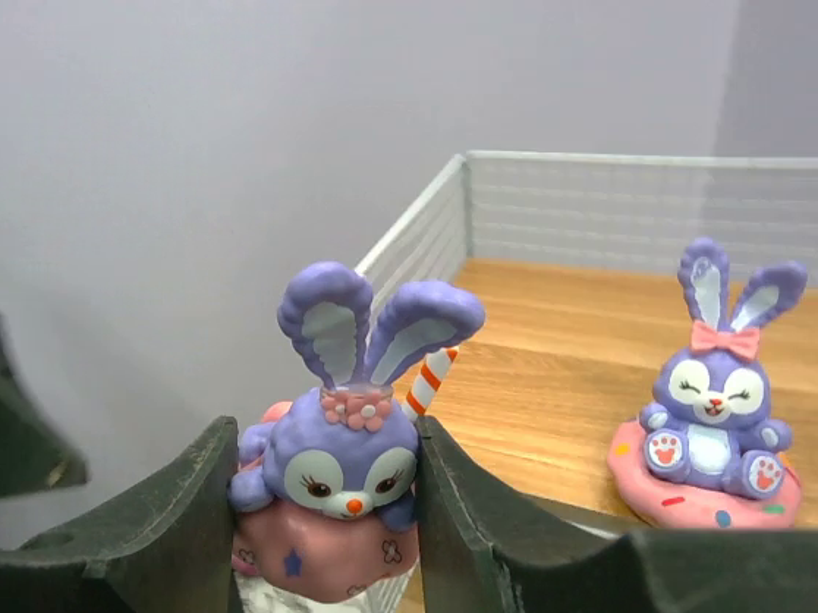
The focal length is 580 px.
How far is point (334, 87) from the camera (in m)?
0.50
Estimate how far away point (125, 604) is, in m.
0.07
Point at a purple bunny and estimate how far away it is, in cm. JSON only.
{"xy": [716, 439], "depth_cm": 20.0}
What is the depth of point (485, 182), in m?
0.36
